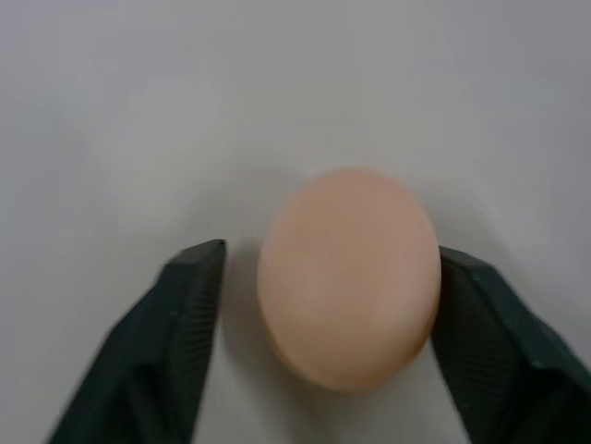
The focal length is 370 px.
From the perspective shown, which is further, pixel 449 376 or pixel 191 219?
pixel 191 219

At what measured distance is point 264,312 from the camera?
8.2 cm

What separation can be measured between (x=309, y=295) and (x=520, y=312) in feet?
0.127

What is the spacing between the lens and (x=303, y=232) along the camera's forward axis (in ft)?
0.270

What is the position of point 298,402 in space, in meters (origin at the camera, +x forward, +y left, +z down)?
(0.086, -0.001, 0.043)

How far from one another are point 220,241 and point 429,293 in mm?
51

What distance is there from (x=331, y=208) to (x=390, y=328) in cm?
2.9

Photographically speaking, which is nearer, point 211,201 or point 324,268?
point 324,268

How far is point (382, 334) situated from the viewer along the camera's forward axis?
0.073 metres

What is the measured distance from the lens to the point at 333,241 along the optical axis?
0.079m

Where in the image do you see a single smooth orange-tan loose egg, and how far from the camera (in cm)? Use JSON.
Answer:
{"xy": [349, 276], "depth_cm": 7.6}

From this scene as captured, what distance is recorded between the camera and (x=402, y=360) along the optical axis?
0.074m

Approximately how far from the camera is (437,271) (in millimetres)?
79

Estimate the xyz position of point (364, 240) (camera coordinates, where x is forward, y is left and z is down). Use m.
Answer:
(0.078, -0.015, 0.004)

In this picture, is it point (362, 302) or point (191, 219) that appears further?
point (191, 219)

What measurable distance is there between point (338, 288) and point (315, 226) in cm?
1.5

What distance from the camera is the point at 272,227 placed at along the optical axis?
87mm

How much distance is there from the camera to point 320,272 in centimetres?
7.7
